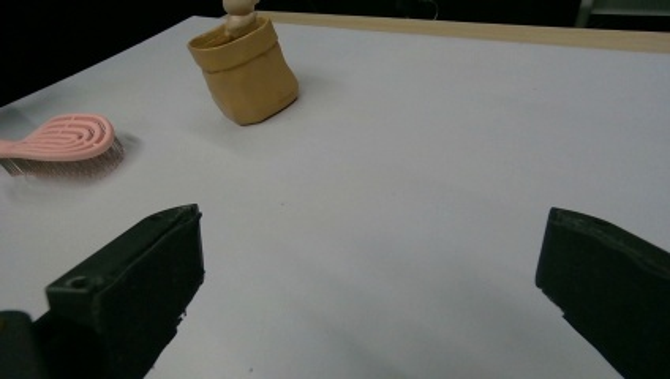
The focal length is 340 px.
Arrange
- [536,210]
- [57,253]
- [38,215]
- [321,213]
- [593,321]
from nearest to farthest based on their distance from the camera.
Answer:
[593,321] → [536,210] → [321,213] → [57,253] → [38,215]

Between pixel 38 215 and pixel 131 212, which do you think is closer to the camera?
pixel 131 212

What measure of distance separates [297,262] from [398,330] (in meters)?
0.071

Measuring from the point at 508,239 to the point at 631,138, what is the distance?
119 mm

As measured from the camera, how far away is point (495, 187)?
216 mm

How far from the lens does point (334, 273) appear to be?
19.6 centimetres

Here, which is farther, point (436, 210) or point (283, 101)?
point (283, 101)

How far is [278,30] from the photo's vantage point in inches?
20.29

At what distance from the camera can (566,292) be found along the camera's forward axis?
0.269 feet

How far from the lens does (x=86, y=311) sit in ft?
0.177

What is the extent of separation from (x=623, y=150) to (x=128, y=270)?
27.1 centimetres

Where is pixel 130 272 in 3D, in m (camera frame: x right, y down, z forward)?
(-0.037, 0.015, 0.061)

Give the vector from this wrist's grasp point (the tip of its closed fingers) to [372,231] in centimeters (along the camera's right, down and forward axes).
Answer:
(1.4, 1.9, 10.0)

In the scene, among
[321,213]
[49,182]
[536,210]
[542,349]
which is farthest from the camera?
[49,182]

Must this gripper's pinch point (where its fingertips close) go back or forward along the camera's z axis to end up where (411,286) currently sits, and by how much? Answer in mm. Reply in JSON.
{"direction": "forward", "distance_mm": 68}

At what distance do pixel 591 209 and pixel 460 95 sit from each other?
0.146m

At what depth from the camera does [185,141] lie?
337 millimetres

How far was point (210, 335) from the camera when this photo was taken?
0.185 metres

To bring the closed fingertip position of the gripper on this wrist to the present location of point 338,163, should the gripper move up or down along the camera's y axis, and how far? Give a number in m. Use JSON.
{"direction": "up", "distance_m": 0.026}

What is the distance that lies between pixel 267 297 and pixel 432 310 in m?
0.089

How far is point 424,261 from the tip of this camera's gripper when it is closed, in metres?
0.093

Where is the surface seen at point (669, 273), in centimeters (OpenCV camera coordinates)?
(6.1, 1.5, 6.2)

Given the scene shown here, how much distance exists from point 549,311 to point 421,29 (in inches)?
16.58

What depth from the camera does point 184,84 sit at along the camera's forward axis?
43.9 centimetres

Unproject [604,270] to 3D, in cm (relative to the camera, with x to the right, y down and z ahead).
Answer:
(5.8, 1.7, 7.3)

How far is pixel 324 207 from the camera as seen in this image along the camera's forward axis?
9.24 inches

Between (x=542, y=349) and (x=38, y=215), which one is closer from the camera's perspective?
(x=542, y=349)
